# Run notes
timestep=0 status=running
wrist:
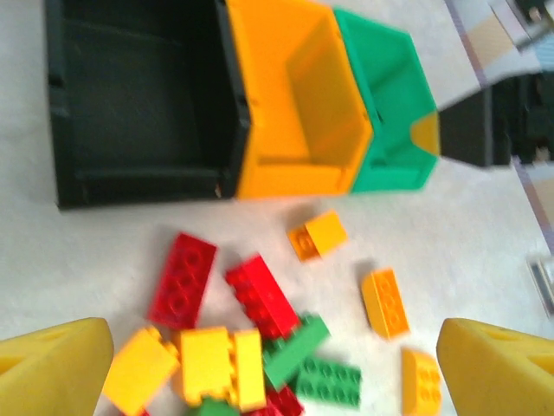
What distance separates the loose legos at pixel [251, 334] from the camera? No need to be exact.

roughly 241mm

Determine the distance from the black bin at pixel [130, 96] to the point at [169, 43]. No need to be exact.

roughly 73mm

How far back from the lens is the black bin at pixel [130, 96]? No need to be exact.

roughly 281mm

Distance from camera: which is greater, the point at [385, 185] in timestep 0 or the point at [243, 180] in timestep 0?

the point at [385, 185] in timestep 0

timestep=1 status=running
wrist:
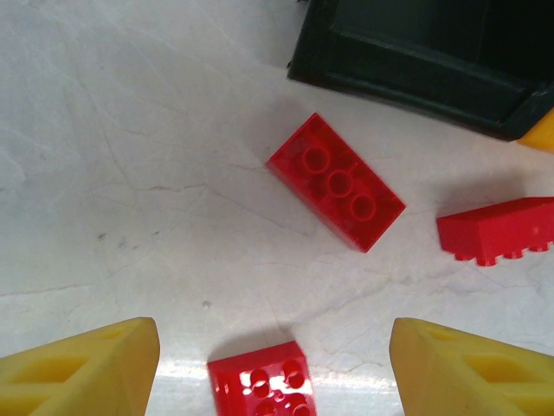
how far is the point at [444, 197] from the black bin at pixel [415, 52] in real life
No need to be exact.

roughly 88mm

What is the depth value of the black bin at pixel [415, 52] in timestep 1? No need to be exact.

roughly 142mm

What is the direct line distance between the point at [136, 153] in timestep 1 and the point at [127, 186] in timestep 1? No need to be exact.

roughly 17mm

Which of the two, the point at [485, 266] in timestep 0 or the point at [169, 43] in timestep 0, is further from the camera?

the point at [485, 266] in timestep 0

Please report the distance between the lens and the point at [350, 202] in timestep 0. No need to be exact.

roughly 374mm

